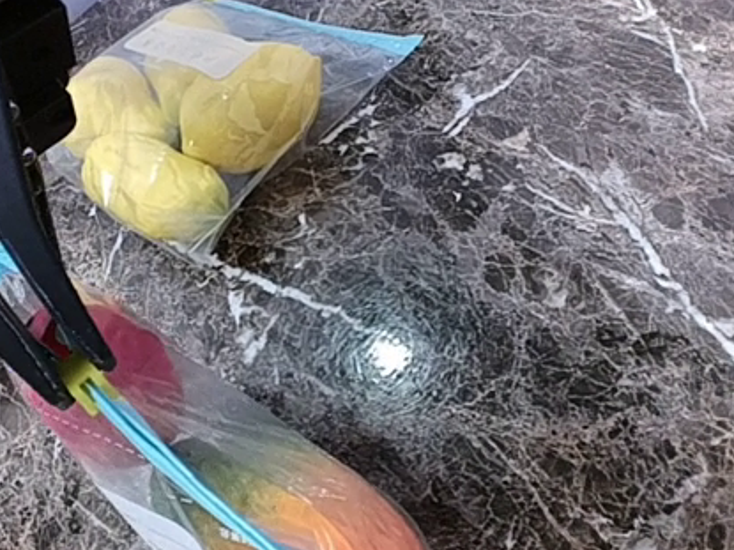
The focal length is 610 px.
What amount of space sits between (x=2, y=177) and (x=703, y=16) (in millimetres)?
360

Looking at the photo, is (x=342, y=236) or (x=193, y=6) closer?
(x=342, y=236)

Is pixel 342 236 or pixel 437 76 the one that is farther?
pixel 437 76

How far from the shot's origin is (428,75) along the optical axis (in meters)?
0.339

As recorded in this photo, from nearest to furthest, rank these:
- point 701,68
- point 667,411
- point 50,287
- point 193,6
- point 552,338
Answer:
1. point 50,287
2. point 667,411
3. point 552,338
4. point 701,68
5. point 193,6

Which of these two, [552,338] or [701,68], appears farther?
[701,68]

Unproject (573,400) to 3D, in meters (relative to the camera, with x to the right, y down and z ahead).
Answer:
(0.082, 0.049, 0.226)

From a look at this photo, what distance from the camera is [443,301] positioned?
0.872ft

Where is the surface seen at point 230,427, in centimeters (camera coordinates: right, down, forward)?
(-3.6, 4.0, 15.4)

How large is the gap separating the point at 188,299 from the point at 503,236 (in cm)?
16.5

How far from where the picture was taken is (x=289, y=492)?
139 mm

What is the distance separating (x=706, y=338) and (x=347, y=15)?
30.9 cm

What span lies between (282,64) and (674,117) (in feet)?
0.669

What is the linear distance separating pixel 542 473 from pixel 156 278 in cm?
22.9

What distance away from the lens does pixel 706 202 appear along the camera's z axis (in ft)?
0.811

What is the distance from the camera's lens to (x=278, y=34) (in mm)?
359

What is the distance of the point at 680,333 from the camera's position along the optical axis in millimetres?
225

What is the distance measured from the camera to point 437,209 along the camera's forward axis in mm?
291

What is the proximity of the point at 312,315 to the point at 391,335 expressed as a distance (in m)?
0.041

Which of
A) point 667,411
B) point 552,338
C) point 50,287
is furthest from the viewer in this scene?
point 552,338

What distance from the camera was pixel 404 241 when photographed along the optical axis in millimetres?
288

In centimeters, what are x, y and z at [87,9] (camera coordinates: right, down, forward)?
(-29.9, -29.2, 56.8)

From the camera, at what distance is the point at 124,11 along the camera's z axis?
20.67 inches
